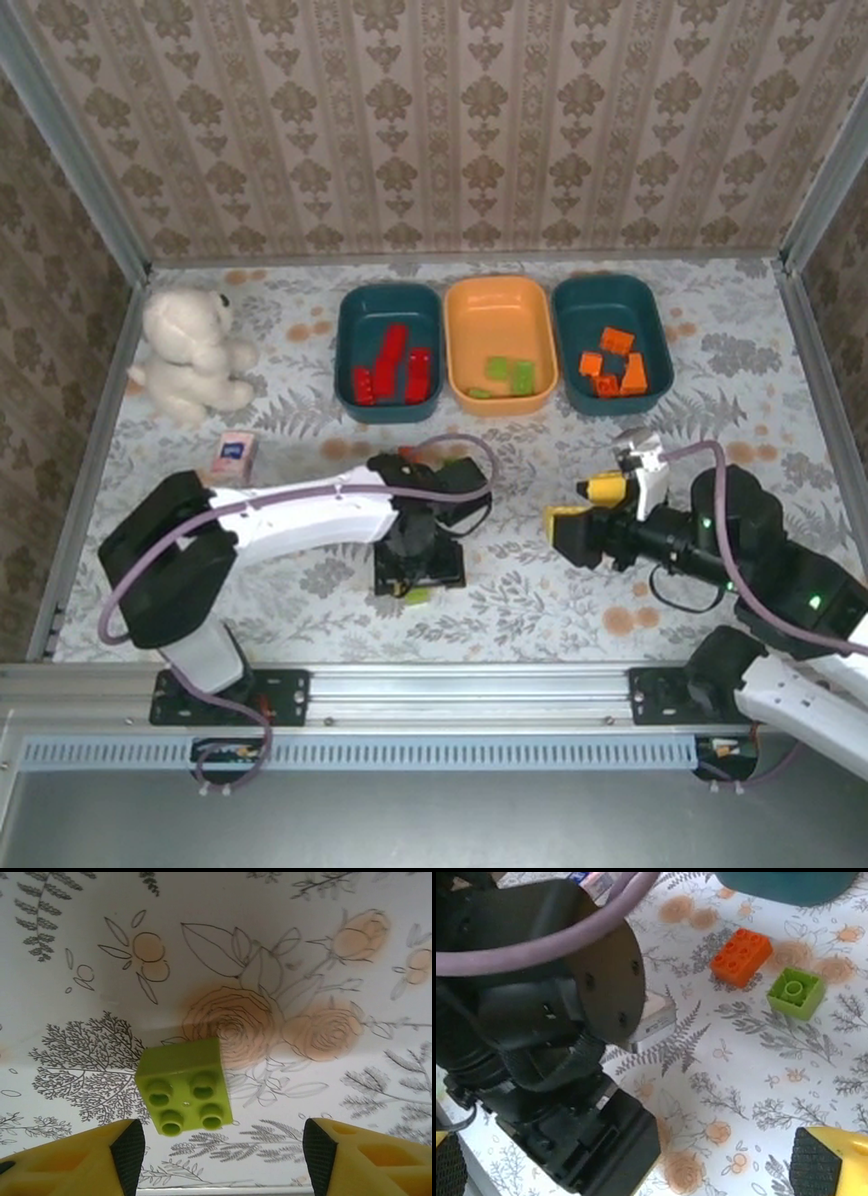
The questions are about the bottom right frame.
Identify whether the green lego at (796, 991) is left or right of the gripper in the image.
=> Right.
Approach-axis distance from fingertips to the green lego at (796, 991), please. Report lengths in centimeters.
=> ~26.1 cm.
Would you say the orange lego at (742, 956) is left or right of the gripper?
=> Right.
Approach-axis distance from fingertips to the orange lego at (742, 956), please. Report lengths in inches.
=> ~12.0 in.
